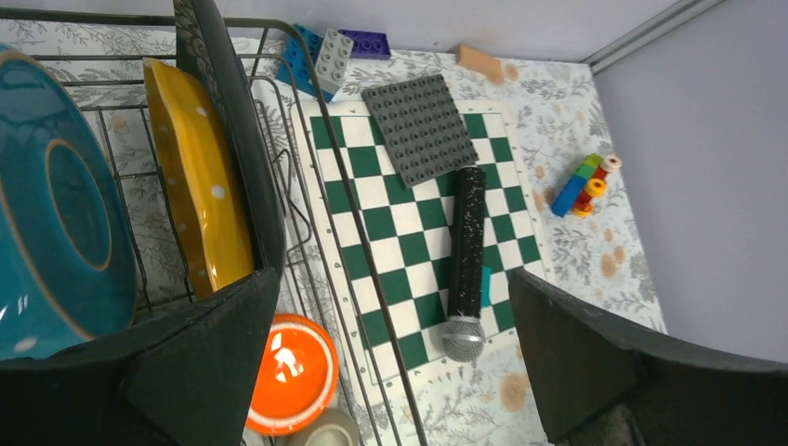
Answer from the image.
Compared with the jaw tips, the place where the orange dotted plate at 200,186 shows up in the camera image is higher.
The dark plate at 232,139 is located 11.4 centimetres from the end effector's fingertips.
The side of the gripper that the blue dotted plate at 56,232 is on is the left.
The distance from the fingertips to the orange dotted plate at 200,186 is 11.1 centimetres.
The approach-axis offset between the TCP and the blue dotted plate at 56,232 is 4.4 centimetres.
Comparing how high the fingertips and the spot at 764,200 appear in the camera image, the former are lower.
